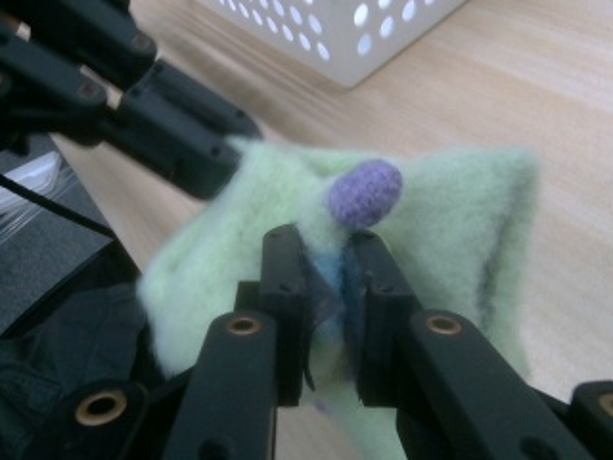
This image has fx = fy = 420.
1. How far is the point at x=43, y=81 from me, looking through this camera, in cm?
Around 10.5 cm.
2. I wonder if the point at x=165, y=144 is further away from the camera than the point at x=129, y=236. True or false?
False.
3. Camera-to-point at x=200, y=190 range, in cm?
Around 11.3 cm.
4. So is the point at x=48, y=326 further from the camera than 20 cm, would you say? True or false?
True.
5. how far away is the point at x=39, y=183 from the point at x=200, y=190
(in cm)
Around 138.7 cm.
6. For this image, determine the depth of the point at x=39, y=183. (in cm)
Around 123.6 cm.
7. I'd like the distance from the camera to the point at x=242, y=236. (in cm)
Around 9.7 cm.
